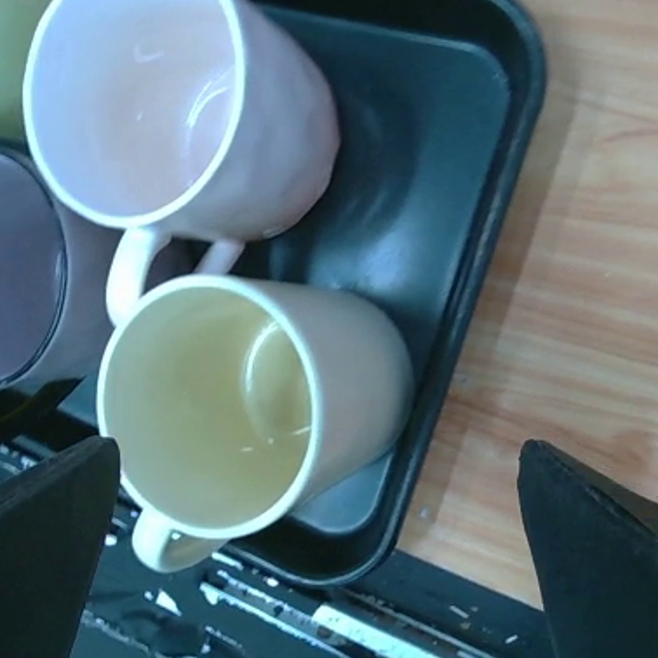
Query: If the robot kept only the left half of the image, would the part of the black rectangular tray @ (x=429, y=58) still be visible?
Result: no
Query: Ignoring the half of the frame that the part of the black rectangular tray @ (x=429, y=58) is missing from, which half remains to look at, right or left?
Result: right
